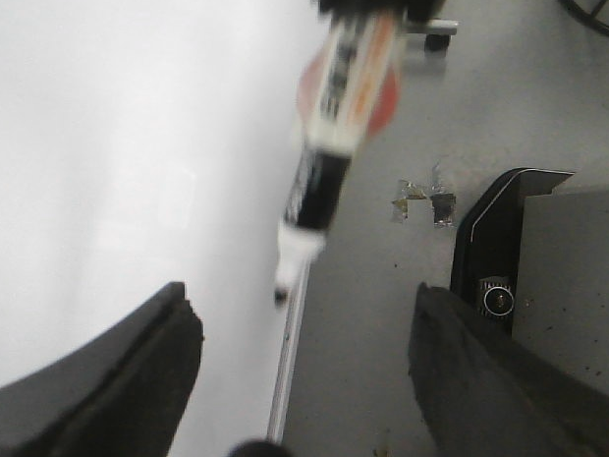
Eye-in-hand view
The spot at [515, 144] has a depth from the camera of 40.3 inches.
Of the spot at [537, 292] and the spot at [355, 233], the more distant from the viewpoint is the spot at [355, 233].
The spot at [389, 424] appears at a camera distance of 39.5 inches.
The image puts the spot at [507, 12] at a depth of 41.9 inches.
